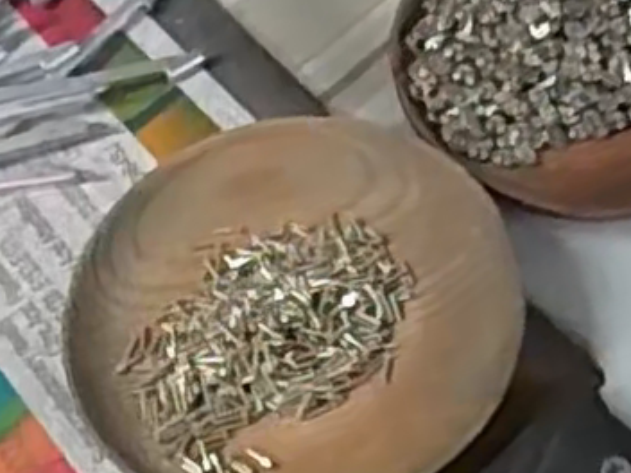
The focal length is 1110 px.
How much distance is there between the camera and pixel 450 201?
0.996 feet

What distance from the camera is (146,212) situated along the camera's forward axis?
316 millimetres

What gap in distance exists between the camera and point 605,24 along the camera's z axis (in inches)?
13.10

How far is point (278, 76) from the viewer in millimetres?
354

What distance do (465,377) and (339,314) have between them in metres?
0.038

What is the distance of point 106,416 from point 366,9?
6.38 inches

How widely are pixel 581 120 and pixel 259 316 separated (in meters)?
0.111

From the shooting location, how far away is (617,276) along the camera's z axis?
30.0cm

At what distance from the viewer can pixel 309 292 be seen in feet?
0.962

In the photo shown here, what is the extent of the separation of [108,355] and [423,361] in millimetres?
82

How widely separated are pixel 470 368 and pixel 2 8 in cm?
19.8

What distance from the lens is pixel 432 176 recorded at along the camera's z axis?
0.308 m

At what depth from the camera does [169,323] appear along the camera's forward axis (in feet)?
0.984

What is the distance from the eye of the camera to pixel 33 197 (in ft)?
1.109

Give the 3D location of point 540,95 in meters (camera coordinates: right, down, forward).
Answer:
(0.066, -0.041, 0.321)

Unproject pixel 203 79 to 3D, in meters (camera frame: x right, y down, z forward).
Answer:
(-0.035, -0.049, 0.353)

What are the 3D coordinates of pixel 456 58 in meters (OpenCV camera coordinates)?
(0.042, -0.052, 0.324)
